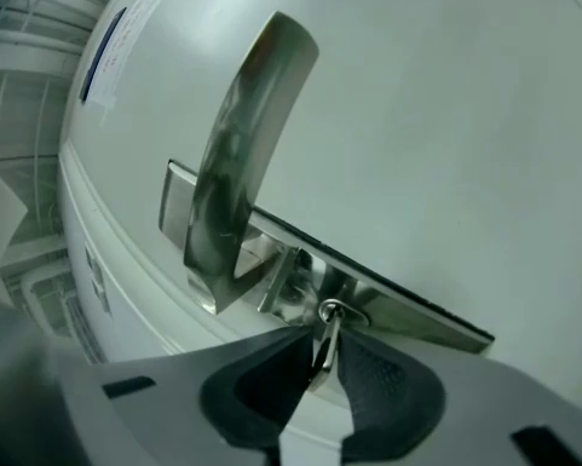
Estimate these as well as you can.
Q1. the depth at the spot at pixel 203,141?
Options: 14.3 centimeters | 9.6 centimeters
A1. 14.3 centimeters

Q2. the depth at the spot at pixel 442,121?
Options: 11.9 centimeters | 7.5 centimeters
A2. 7.5 centimeters

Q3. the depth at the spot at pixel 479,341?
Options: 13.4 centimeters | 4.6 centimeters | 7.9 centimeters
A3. 7.9 centimeters

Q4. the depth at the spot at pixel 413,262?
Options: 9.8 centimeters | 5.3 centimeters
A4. 9.8 centimeters

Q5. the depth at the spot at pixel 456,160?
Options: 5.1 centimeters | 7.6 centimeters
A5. 7.6 centimeters

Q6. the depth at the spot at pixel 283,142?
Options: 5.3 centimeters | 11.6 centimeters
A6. 11.6 centimeters

